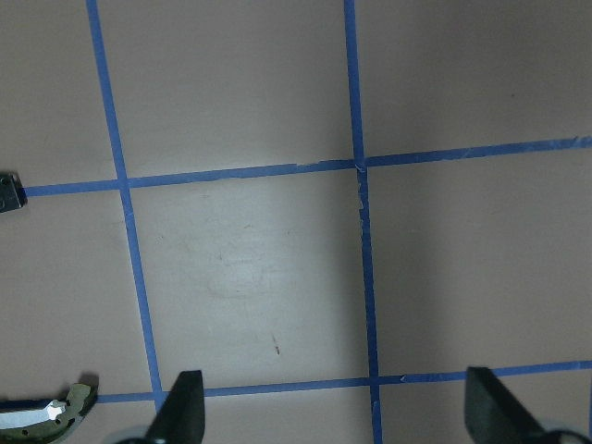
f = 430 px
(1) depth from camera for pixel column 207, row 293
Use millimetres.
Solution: Approximately 453 millimetres.
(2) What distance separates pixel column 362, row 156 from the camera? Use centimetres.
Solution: Approximately 42.2 centimetres.
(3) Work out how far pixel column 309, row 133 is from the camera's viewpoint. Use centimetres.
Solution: Approximately 41.9 centimetres.
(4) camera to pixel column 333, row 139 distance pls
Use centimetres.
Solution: Approximately 41.9 centimetres.
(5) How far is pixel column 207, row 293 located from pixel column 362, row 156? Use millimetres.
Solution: Approximately 214 millimetres.
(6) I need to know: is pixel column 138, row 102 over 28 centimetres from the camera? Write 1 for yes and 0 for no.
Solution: 1
